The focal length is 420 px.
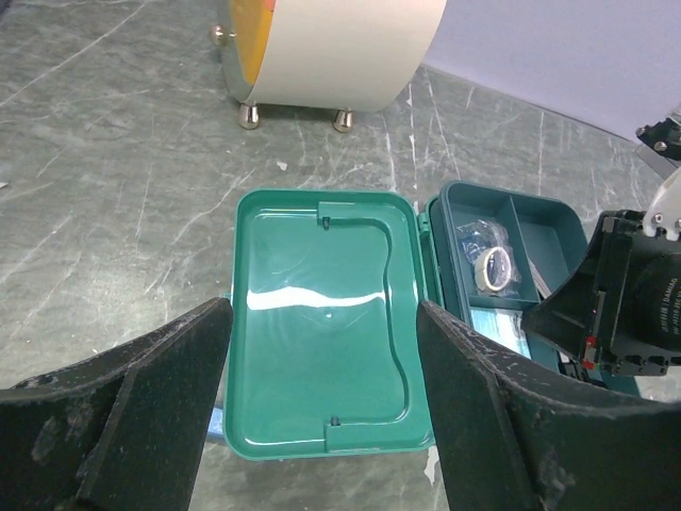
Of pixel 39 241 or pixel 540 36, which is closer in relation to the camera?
pixel 39 241

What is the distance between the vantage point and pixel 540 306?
0.323 metres

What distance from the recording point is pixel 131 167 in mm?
427

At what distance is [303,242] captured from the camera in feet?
1.211

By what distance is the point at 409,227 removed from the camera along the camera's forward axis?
0.377 m

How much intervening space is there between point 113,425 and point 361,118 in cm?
55.1

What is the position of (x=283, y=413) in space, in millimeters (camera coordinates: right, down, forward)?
(-41, 115, 307)

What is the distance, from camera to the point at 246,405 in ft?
0.996

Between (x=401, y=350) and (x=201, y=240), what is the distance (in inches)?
8.96

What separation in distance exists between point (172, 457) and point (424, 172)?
523 mm

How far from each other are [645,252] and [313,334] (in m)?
0.231

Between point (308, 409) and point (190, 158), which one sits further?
point (190, 158)

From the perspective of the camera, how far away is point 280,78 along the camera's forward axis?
40.4 centimetres

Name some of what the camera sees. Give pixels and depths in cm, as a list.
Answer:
- lid (320, 267): 36.2 cm

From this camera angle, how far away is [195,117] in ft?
1.576

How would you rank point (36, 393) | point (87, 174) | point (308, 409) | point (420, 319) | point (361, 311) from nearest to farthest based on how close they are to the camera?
1. point (36, 393)
2. point (420, 319)
3. point (308, 409)
4. point (361, 311)
5. point (87, 174)

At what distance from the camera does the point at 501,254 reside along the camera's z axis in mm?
352

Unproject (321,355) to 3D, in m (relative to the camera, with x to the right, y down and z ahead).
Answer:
(-0.014, 0.077, 0.331)
